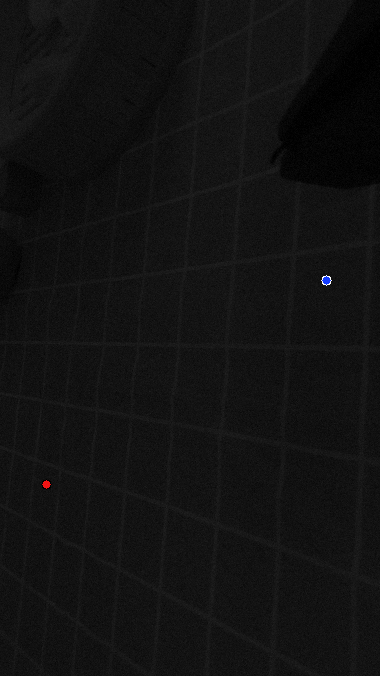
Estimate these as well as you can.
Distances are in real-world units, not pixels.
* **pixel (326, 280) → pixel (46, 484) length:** 27.8cm.
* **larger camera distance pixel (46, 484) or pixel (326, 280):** Pixel (46, 484).
